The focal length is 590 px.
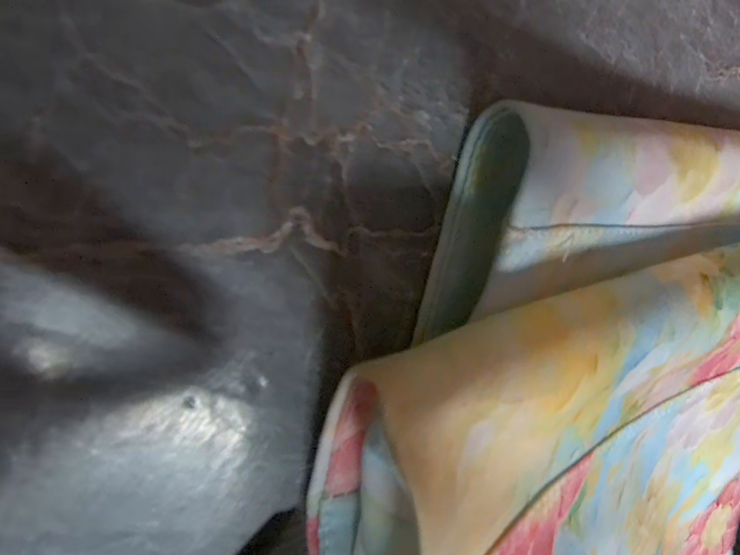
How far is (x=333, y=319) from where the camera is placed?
0.124 m

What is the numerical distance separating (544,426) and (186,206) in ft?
0.240

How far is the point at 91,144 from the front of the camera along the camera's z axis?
0.094 meters

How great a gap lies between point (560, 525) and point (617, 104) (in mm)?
95

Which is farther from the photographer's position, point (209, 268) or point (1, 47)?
point (209, 268)

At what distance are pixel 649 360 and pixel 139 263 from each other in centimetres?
10.2

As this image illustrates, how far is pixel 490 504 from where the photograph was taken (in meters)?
0.112

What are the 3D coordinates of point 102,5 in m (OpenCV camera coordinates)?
(-0.034, -0.034, 0.086)

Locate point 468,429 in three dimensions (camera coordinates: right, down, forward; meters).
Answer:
(0.017, 0.024, 0.102)

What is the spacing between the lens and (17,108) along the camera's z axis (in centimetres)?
8.8

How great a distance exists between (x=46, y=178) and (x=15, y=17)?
2.0 centimetres

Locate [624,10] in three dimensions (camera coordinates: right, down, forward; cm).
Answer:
(5.8, -5.7, 12.1)

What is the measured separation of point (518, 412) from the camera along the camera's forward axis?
107 millimetres

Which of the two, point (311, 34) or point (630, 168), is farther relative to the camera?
point (630, 168)

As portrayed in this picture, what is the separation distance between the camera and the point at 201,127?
98 millimetres

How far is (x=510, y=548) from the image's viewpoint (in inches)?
4.88

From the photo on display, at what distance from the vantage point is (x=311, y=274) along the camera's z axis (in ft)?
0.386

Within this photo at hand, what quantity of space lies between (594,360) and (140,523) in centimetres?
8.8

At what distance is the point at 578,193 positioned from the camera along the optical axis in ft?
0.371

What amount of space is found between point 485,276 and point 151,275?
5.6cm

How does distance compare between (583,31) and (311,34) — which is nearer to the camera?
(311,34)
